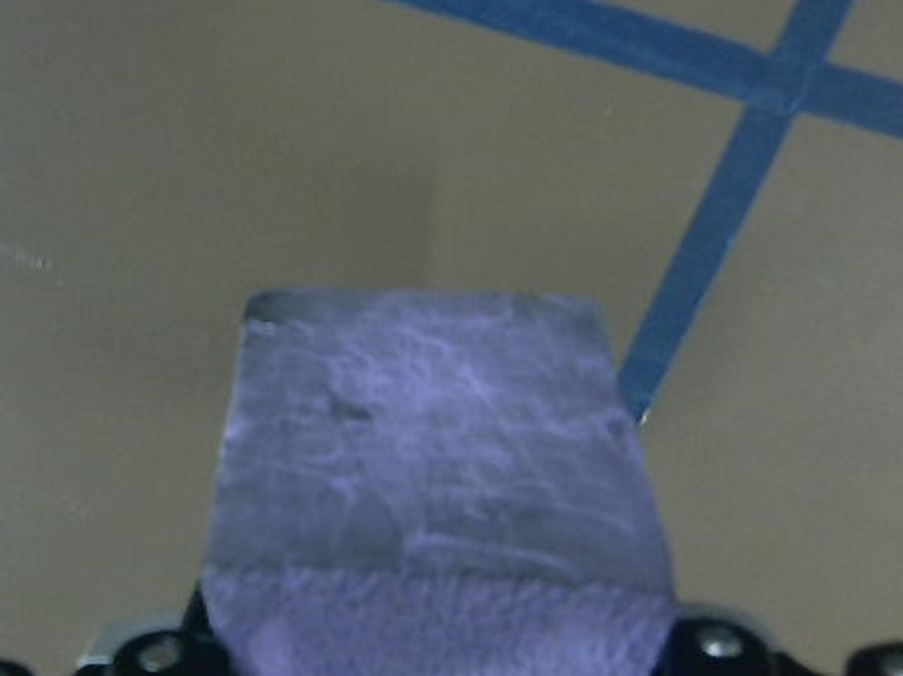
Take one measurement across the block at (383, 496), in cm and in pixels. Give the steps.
Actual span ≈ 5.8 cm
Opposite edges: (213, 496), (653, 496)
Span in pixels = 653 − 213 = 440 px
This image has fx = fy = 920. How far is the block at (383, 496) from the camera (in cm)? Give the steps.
Depth = focal length × actual span / span in pixels = 920 × 5.8 / 440 = 12.1 cm
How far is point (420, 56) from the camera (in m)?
0.17
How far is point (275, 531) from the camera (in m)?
0.11
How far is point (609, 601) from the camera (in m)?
0.11
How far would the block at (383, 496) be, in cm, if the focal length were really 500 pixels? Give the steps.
Depth = focal length × actual span / span in pixels = 500 × 5.8 / 440 = 6.6 cm
